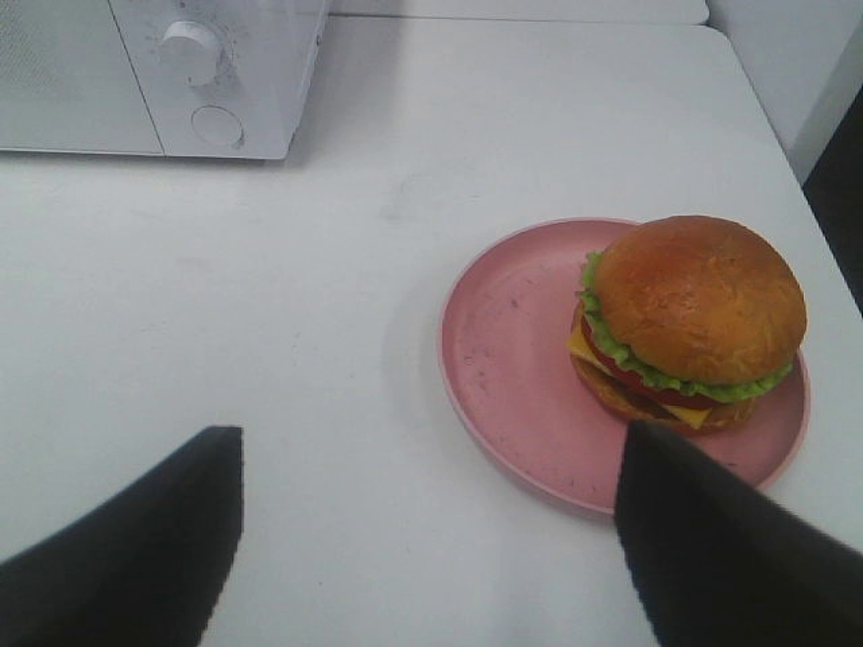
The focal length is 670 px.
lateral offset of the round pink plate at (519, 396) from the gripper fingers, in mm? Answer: 57 millimetres to the right.
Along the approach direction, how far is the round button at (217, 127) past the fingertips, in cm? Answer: Roughly 40.3 centimetres.
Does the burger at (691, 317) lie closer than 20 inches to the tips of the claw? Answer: yes
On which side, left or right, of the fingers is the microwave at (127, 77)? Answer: Left, that's it.
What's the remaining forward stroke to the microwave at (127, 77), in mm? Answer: Approximately 388 millimetres.
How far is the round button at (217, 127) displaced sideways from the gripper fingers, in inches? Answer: Should be 5.7 inches to the left.
